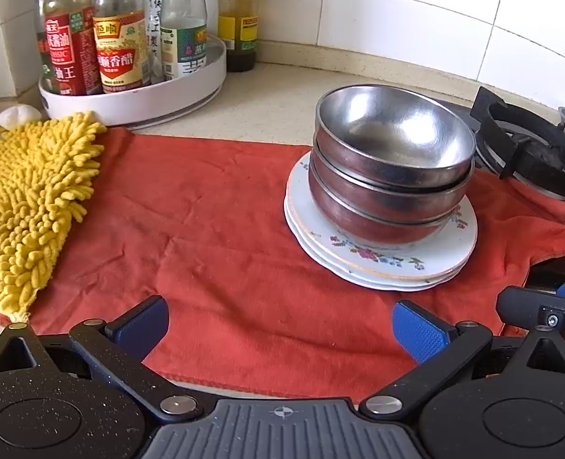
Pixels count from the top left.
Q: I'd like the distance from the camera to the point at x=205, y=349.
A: 214 mm
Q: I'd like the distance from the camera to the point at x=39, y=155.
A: 314 mm
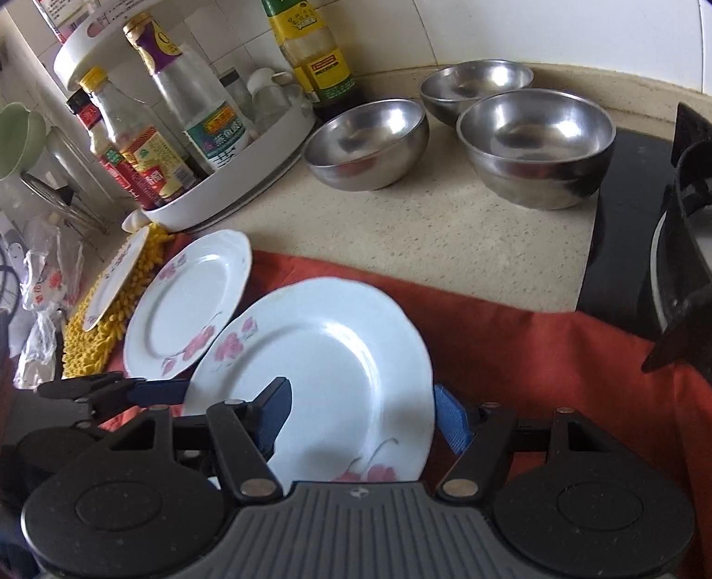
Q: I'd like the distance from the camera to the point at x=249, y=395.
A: 184 mm
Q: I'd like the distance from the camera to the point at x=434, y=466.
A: 126 mm
